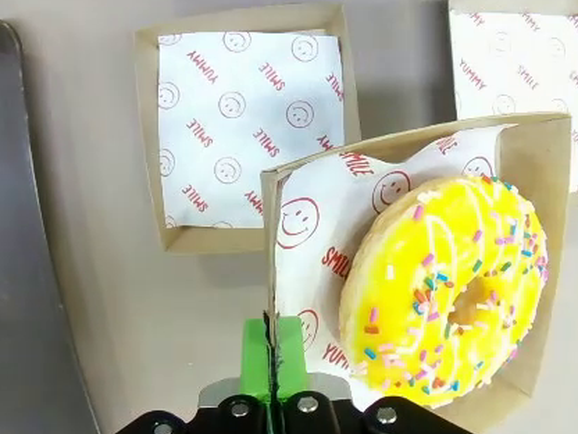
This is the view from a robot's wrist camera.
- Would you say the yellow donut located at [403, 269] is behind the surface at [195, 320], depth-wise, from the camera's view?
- no
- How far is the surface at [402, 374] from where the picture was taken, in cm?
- ~17.6 cm
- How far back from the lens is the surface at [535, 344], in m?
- ~0.213 m
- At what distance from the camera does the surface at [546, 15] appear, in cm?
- ~30.8 cm
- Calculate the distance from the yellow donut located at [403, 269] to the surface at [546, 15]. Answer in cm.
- ~26.1 cm
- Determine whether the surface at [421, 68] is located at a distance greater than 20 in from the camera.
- no
